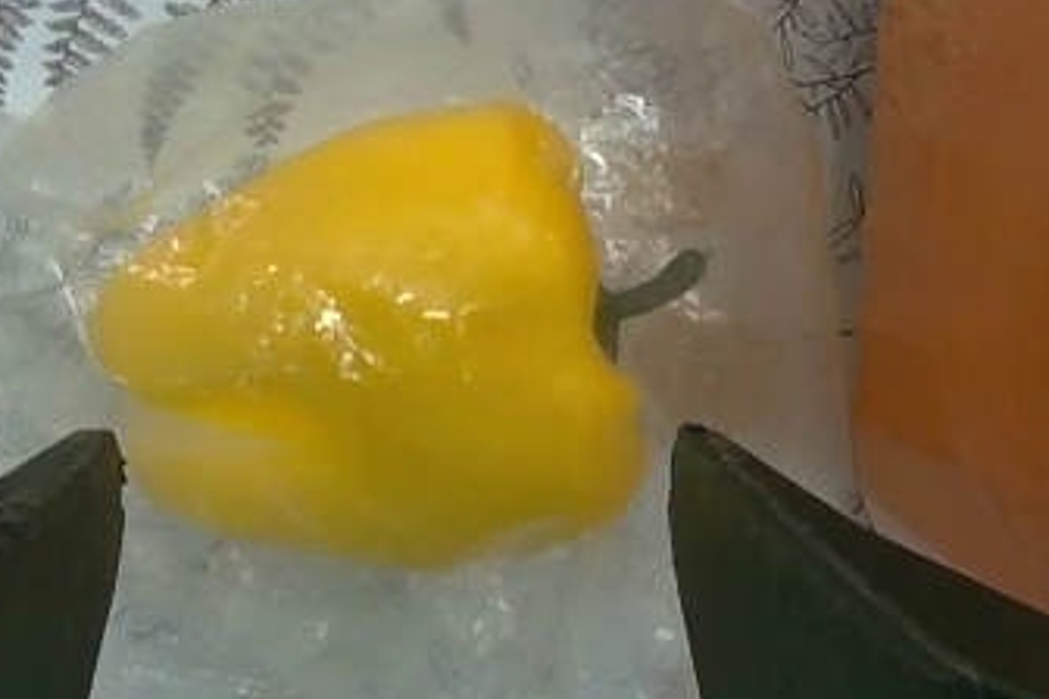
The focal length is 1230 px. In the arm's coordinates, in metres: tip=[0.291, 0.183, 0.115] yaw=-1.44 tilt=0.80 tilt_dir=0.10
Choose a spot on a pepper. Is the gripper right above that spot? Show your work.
Pepper: at (357, 354)
Going straight down, the gripper lands at: (389, 412)
Gap right in the picture: about -0.005 m
Gap up in the picture: about 0.009 m
Picture right, in the arm's axes = (cos(yaw), sin(yaw)) = (cos(-1.44), sin(-1.44)) = (0.130, -0.991)
Picture up, in the arm's axes = (-sin(yaw), cos(yaw)) = (0.991, 0.130)
Move = gap right * picture right + gap up * picture up = -0.005 * (0.130, -0.991) + 0.009 * (0.991, 0.130) = (0.008, 0.006) m
Target = tip + move = (0.291, 0.183) + (0.008, 0.006) = (0.299, 0.189) m
Distance to move = sqrt(0.008^2 + 0.006^2) = 0.010 m
Lined up (within 0.02 m)? 0.010 < 0.02, so yes
